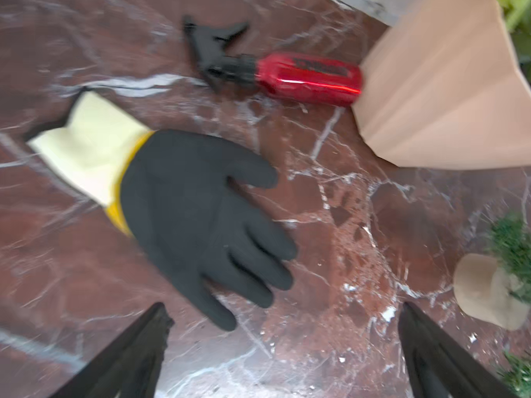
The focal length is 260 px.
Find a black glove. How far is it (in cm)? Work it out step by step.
Pixel: (202, 233)
Endpoints: (146, 142), (280, 288)
Apparent size = √((280 − 146)² + (288 − 142)²) = 198 px
Real size ≈ 17.8 cm
Distance = focal length × real size / apparent size = 260 × 17.8 / 198 = 23.4 cm
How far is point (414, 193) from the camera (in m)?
0.36
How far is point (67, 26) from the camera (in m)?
0.23
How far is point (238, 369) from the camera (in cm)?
25.0
